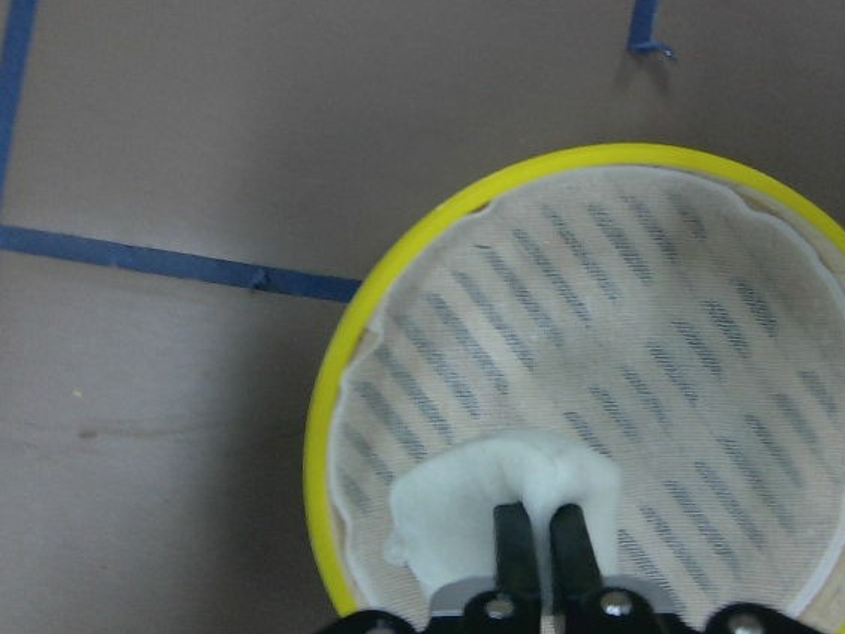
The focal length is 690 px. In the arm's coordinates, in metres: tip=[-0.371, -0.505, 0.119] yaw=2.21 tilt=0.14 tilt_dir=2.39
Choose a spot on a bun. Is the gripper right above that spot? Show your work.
Bun: at (448, 517)
Going straight down, the gripper lands at: (484, 445)
Error right in the picture ≈ -0.019 m
Error up in the picture ≈ 0.003 m
Picture right, in the arm's axes = (cos(yaw), sin(yaw)) = (cos(2.21), sin(2.21)) = (-0.597, 0.803)
Picture up, in the arm's axes = (-sin(yaw), cos(yaw)) = (-0.803, -0.597)
Move = error right × picture right + error up × picture up = -0.019 × (-0.597, 0.803) + 0.003 × (-0.803, -0.597) = (0.009, -0.017) m
Target = tip + move = (-0.371, -0.505) + (0.009, -0.017) = (-0.362, -0.522) m
Length of the move = √(0.009² + (-0.017)²) = 0.019 m
Lined up (within 0.02 m)? 0.019 < 0.02, so yes
